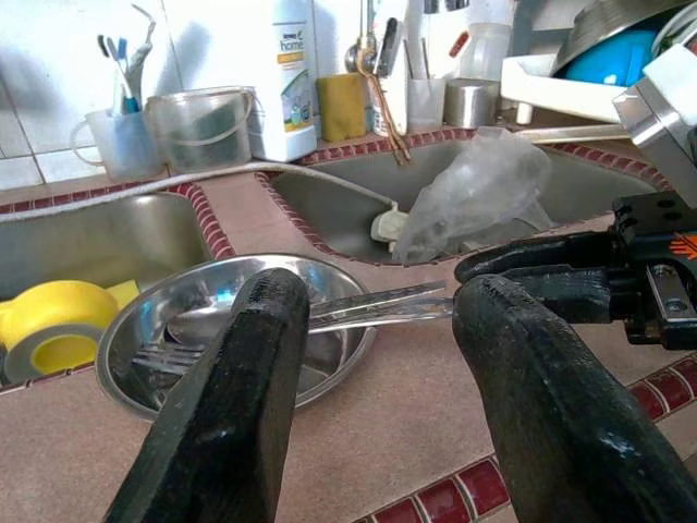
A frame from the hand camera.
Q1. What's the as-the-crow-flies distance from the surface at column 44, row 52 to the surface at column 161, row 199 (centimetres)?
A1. 20.3 cm

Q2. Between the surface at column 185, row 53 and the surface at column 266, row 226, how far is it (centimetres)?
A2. 30.1 cm

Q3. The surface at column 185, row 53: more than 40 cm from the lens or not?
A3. yes

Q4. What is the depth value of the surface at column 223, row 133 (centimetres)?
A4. 49.8 cm

